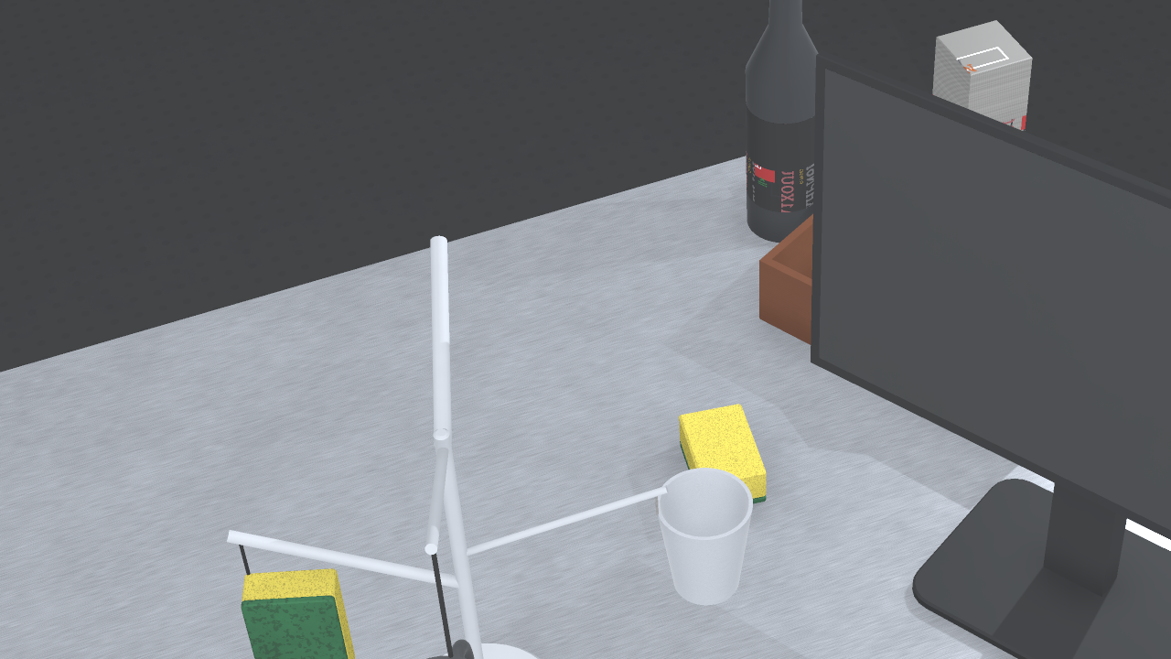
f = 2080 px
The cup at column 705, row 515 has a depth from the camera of 1.59m.
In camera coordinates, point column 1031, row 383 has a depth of 1.62m.
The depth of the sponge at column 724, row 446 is 1.84m.
